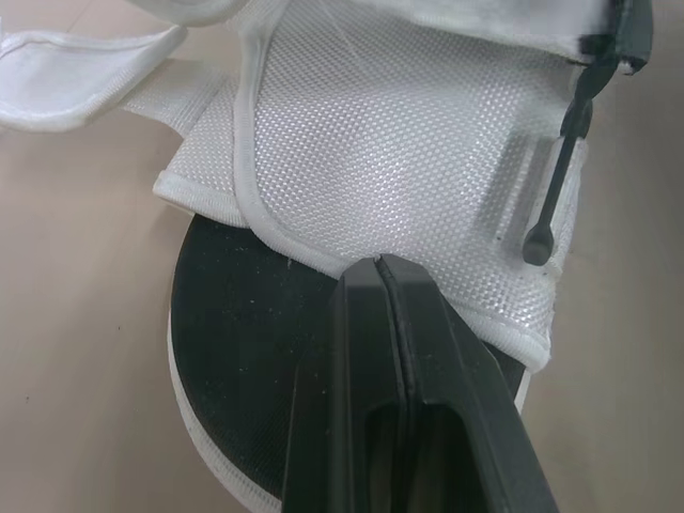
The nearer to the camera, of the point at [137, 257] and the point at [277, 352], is the point at [277, 352].
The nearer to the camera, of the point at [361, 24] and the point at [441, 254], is the point at [441, 254].
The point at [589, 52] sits 93 millimeters from the camera.
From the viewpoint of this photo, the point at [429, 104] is 104 millimeters away.
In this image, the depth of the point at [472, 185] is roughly 96 millimeters.
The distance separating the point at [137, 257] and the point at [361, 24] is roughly 109 millimeters.
